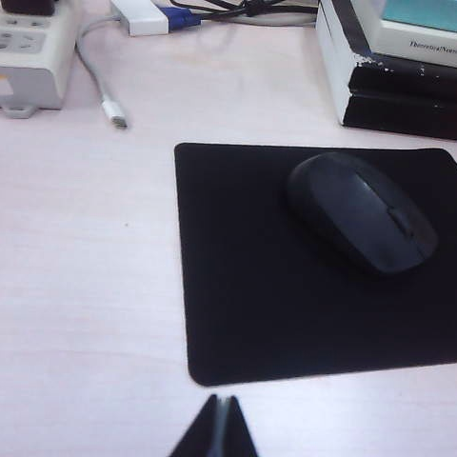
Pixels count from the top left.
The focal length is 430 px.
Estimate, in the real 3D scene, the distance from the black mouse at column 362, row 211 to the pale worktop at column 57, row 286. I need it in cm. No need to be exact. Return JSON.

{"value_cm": 16}

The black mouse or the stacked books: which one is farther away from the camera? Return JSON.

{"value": "stacked books"}

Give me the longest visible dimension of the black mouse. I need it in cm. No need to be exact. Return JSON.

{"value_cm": 9}

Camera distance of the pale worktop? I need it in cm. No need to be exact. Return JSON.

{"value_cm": 21}

